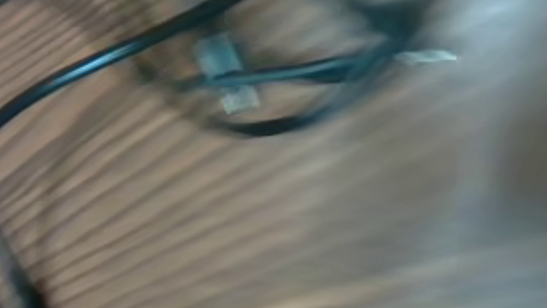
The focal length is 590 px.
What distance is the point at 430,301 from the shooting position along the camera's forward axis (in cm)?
19.9

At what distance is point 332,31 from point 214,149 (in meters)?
0.065

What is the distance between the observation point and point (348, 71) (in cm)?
19.5

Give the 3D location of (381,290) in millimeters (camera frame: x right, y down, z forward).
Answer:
(39, 49, 207)

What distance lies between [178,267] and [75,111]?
77mm

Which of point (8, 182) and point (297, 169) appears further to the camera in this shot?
point (8, 182)

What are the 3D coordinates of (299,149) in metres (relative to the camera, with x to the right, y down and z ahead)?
(0.010, -0.001, 0.209)

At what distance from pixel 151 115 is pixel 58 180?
0.061 m

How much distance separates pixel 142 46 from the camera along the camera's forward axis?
23.1 cm

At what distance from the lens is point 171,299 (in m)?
0.252

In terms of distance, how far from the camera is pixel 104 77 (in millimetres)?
242

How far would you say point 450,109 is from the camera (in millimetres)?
183

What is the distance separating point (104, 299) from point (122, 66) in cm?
10.6

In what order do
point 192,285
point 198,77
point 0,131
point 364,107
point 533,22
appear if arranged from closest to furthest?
point 533,22, point 364,107, point 198,77, point 192,285, point 0,131

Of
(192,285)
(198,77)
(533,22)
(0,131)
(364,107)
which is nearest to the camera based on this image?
(533,22)

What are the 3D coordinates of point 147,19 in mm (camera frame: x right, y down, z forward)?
(-46, -50, 227)

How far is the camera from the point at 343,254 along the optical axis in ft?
0.692

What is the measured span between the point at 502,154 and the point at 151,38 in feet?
0.440

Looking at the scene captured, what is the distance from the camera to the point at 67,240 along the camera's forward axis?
0.271 m

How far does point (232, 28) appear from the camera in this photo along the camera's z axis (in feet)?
0.693

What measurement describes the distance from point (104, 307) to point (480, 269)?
16.9cm

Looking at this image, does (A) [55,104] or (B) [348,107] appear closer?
(B) [348,107]
